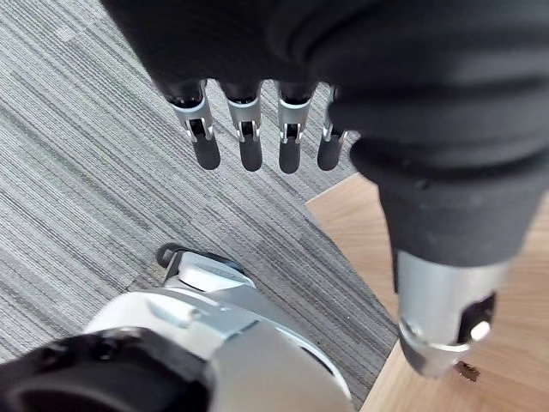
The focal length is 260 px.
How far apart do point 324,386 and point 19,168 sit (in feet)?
2.18

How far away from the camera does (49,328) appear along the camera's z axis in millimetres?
469

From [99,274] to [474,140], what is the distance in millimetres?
621

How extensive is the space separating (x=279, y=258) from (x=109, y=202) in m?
0.38

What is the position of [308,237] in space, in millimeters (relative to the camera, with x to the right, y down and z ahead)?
(67, 60, 657)

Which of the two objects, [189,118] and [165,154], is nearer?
[189,118]

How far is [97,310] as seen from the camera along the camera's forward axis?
1.629ft

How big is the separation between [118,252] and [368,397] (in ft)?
2.14

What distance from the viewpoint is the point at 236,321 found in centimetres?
13.2

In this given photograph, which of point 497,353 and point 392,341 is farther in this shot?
point 392,341

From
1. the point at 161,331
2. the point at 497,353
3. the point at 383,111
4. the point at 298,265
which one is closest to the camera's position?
the point at 383,111

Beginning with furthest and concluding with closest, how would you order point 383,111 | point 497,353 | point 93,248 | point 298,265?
point 298,265 → point 93,248 → point 497,353 → point 383,111

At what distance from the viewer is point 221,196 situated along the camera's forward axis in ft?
2.00

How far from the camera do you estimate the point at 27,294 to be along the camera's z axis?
0.47 m

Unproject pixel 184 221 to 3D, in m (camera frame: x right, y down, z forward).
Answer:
(-0.215, 0.018, 0.574)

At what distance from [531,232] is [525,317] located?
14.5 centimetres

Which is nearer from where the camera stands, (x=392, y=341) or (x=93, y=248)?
(x=93, y=248)

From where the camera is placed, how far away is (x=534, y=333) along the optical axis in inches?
12.94

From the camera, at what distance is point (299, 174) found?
68.2cm

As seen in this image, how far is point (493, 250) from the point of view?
47mm

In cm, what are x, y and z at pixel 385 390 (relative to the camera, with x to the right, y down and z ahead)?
(24.1, 41.3, 60.5)

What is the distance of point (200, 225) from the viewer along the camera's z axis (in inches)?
22.95
